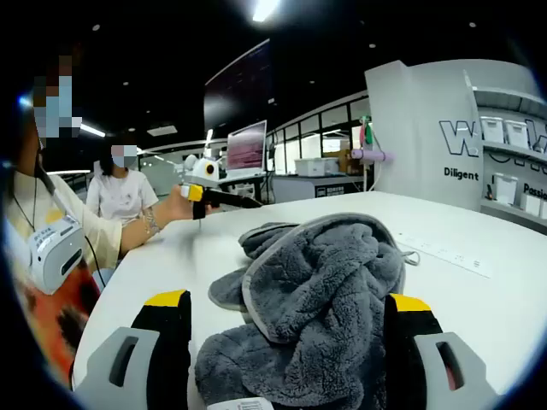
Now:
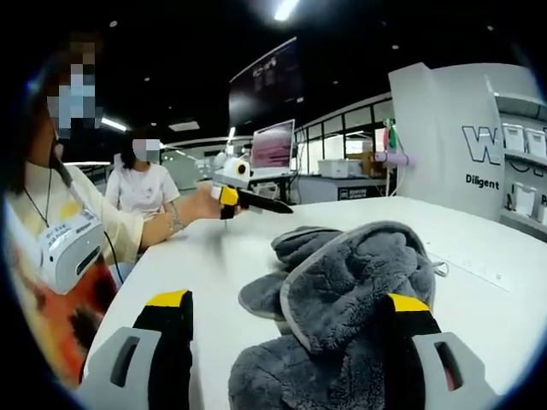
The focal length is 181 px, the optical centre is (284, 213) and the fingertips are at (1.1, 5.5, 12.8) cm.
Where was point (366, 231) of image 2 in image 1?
[324, 222]
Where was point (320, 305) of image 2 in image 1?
[279, 294]
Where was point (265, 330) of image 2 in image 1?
[231, 321]
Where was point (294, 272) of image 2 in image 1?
[254, 265]
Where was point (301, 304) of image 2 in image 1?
[262, 294]
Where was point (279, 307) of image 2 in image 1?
[242, 298]
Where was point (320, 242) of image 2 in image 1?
[281, 235]
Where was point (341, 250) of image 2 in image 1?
[296, 241]
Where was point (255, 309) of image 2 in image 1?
[222, 302]
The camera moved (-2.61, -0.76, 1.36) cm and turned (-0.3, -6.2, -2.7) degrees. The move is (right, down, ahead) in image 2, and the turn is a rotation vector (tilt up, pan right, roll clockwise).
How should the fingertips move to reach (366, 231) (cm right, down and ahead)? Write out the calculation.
Match in image 1: (324, 222)
Lens distortion: too large to triangulate
Depth: about 20.9 cm
Right of the camera: about 10.2 cm
Down from the camera: about 2.2 cm
From the fingertips = (right, down, depth) - fingertips = (10.2, 2.2, 20.9) - (1.1, 5.5, 12.8) = (9.1, -3.3, 8.1) cm
If I closed now, would that point be between the fingertips? no
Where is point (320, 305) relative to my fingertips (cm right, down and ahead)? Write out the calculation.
Match in image 1: (279, 294)
Lens distortion: too large to triangulate
Depth: about 16.4 cm
Right of the camera: about 3.6 cm
Down from the camera: about 9.3 cm
From the fingertips = (right, down, depth) - fingertips = (3.6, 9.3, 16.4) - (1.1, 5.5, 12.8) = (2.5, 3.8, 3.6) cm
If I closed now, would that point be between the fingertips? no
